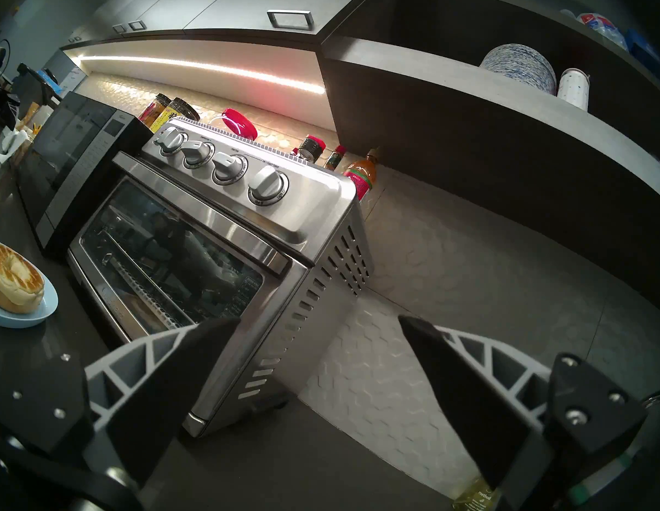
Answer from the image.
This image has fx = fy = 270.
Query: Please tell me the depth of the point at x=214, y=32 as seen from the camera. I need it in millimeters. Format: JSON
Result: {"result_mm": 554}
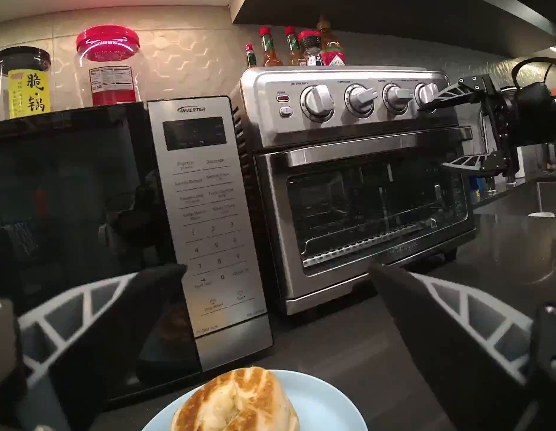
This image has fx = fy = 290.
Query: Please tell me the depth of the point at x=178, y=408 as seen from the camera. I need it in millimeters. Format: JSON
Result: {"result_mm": 248}
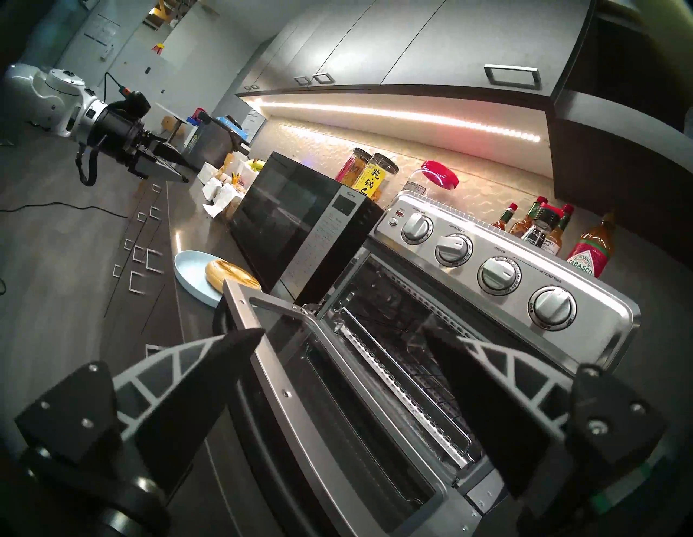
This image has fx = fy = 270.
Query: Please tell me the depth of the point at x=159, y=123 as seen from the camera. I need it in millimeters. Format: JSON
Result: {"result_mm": 4053}
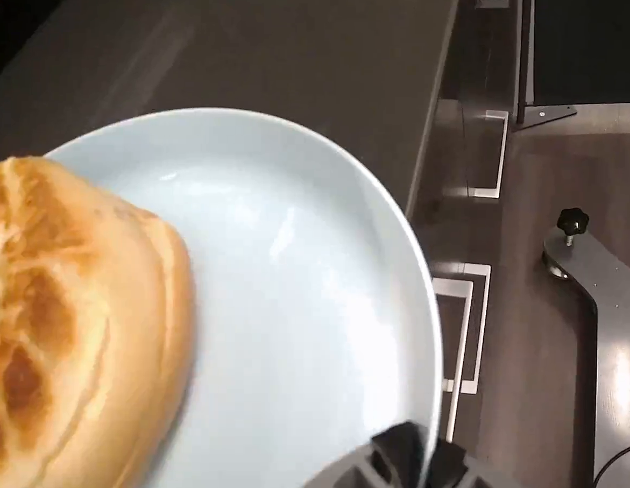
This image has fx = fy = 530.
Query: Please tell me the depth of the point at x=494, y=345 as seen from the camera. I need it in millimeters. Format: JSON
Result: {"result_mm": 975}
